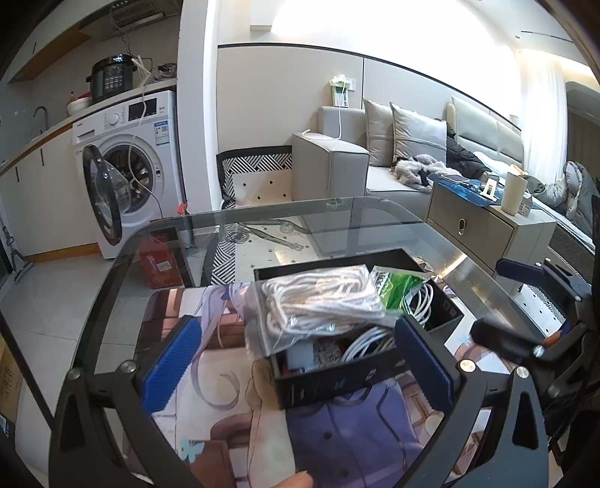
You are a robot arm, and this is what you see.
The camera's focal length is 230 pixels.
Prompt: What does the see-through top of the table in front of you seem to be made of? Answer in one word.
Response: Glass

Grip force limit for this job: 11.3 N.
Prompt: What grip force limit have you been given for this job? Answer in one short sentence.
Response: The grip force limit is 11.3 N.

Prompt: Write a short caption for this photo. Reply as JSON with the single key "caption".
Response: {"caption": "A box of bundled white cables on a glass table in a small living space"}

Prompt: Taking 0.11 m as the threshold, is the green packet at (x=398, y=287) beyond it from the camera?
Response: Yes.

Prompt: How far does the low cabinet at (x=484, y=225) lie from the point of view of this shot in meters? Number only.
Response: 0.590

Prompt: Of the black open box at (x=338, y=383) and the point at (x=258, y=176), which sits deeper in the scene?
Response: point at (x=258, y=176)

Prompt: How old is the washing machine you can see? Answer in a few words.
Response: Can't tell from the photo.

